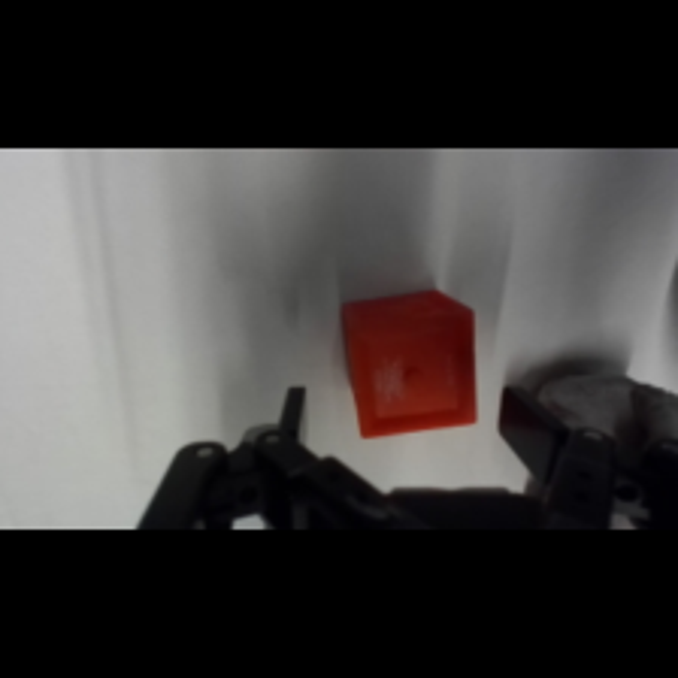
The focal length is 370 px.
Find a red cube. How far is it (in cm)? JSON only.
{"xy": [407, 361], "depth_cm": 15.9}
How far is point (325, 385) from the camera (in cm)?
21.6
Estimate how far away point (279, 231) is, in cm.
19.0
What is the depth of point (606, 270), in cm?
20.1
